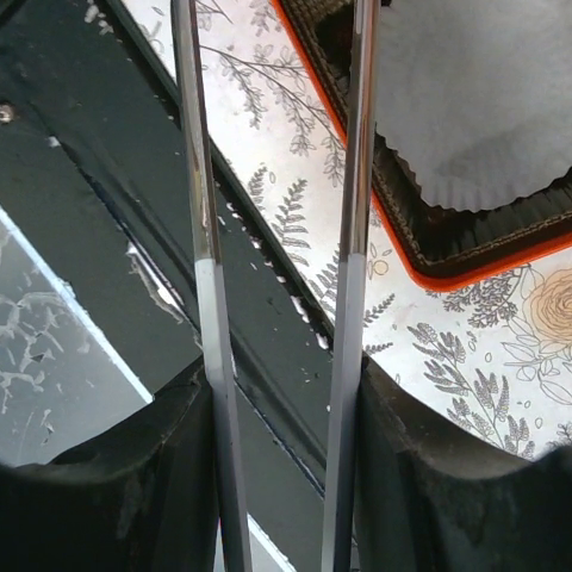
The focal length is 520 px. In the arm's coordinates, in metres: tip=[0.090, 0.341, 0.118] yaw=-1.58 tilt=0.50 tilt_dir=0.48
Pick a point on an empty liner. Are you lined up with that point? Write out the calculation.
Empty liner: at (496, 95)
Spot straight below the gripper: (349, 231)
Gap right in the image ~ 0.057 m
Gap up in the image ~ 0.064 m
Image right, in the arm's axes = (cos(yaw), sin(yaw)) = (cos(-1.58), sin(-1.58)) = (-0.009, -1.000)
Image up, in the arm's axes = (-sin(yaw), cos(yaw)) = (1.000, -0.009)
Move = gap right * image right + gap up * image up = 0.057 * (-0.009, -1.000) + 0.064 * (1.000, -0.009) = (0.063, -0.058) m
Target = tip + move = (0.090, 0.341) + (0.063, -0.058) = (0.153, 0.283) m
Distance to move = sqrt(0.063**2 + (-0.058)**2) = 0.086 m
Lined up (within 0.02 m)? 0.086 >= 0.02, so no
